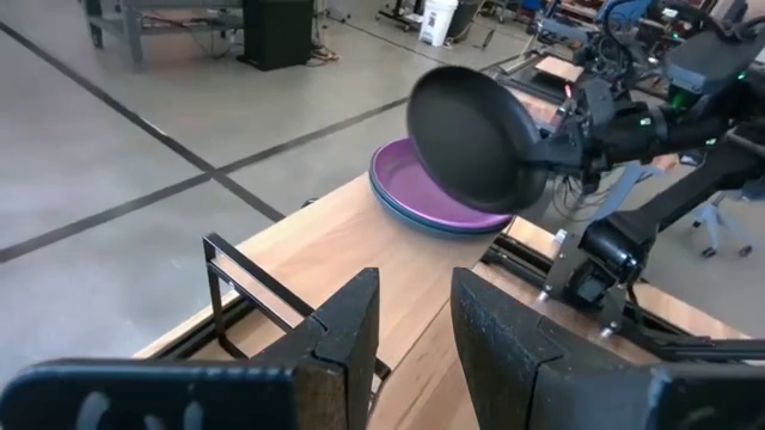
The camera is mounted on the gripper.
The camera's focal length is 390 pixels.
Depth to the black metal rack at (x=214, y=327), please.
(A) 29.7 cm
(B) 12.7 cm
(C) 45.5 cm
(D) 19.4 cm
C
